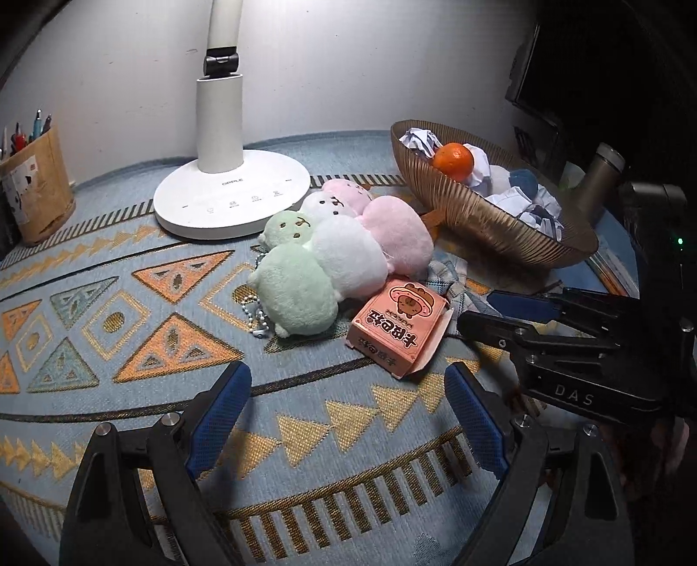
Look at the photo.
* **the spot at (534, 170) vs the spot at (508, 432) farther:** The spot at (534, 170)
* **farthest of the spot at (131, 187) and the spot at (373, 90):** The spot at (373, 90)
* **depth of the spot at (516, 127):** 375 mm
* **depth of the spot at (499, 254):** 202 mm
* **point-to-point distance the spot at (131, 187)–the spot at (373, 90):** 335 mm
* **the spot at (461, 230) depth estimate:** 206 mm
